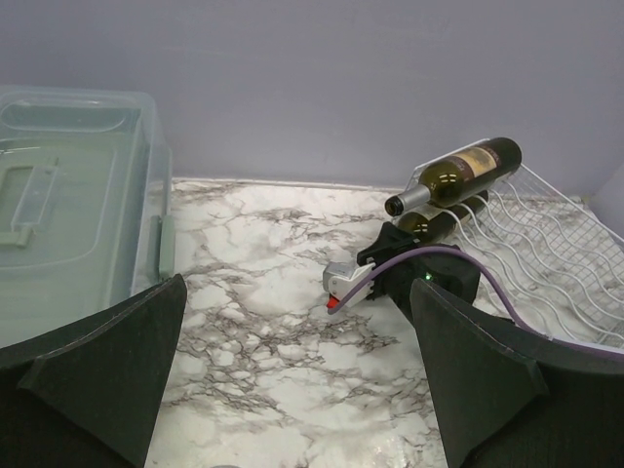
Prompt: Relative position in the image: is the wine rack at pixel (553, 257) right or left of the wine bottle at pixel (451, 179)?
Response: right

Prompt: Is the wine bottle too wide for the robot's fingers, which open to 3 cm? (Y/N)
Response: Y

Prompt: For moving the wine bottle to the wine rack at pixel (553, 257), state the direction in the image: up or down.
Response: down

